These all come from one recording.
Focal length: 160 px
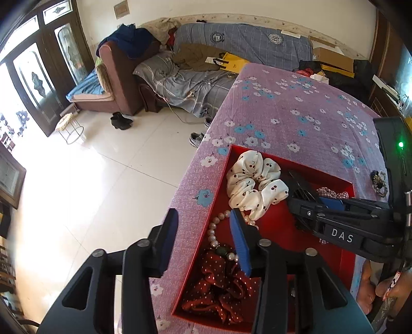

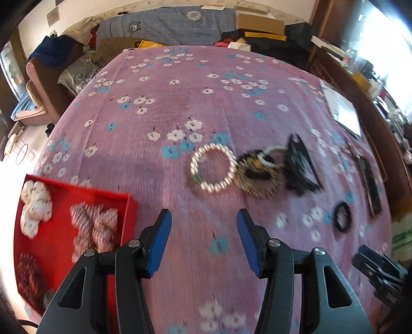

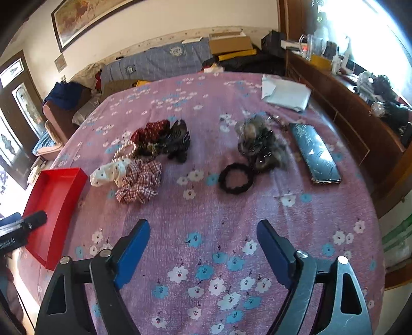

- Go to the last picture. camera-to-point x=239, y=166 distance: 25.3 cm
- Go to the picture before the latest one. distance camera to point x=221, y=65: 35.9 cm
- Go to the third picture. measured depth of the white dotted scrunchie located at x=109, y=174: 23.2 cm
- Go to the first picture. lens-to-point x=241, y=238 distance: 8.6 cm
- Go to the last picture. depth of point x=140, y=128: 28.1 cm
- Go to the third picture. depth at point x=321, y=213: 18.8 cm
